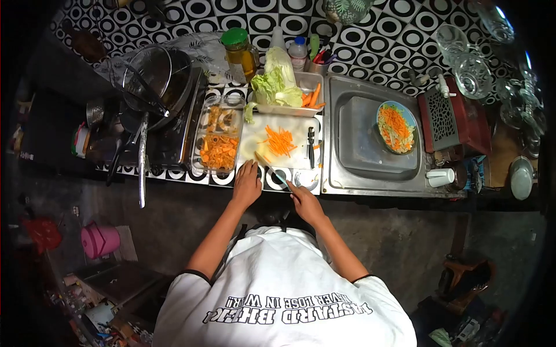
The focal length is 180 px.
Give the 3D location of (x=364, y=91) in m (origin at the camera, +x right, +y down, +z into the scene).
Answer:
(0.376, -0.366, 0.659)

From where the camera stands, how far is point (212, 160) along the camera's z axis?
0.603m

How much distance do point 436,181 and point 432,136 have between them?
0.206 metres

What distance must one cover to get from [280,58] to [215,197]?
1177 millimetres

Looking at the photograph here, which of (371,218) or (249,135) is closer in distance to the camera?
(249,135)

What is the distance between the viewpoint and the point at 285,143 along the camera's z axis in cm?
62.5

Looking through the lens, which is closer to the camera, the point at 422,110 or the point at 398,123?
the point at 398,123

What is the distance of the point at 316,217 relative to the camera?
492mm

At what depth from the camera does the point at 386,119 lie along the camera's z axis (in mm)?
529

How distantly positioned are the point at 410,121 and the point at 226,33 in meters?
0.736

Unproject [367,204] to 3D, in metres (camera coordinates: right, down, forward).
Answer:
(0.761, 0.264, 1.384)

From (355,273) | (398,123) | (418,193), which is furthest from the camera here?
(418,193)

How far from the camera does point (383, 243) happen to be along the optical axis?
1.309 m

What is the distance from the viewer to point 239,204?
19.57 inches

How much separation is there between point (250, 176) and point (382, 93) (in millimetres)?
697

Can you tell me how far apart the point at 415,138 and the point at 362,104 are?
0.255m

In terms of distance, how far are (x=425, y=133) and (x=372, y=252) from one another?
1100mm

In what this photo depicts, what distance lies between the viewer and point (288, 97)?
549 millimetres

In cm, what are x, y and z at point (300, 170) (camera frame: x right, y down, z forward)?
(7.5, -1.4, 62.7)

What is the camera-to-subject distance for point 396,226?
138.6 cm

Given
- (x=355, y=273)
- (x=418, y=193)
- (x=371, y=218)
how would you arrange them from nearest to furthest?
(x=355, y=273) < (x=418, y=193) < (x=371, y=218)

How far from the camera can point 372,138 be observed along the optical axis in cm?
59.3

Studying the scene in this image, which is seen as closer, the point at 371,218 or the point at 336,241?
the point at 336,241
